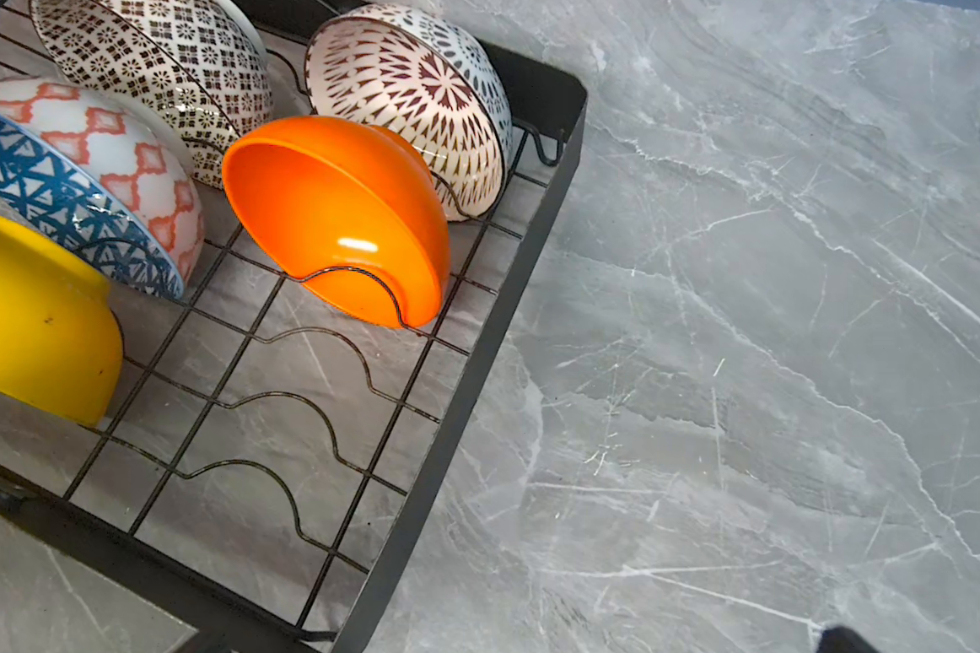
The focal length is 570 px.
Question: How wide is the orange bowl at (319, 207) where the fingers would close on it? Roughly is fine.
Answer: 113 millimeters.

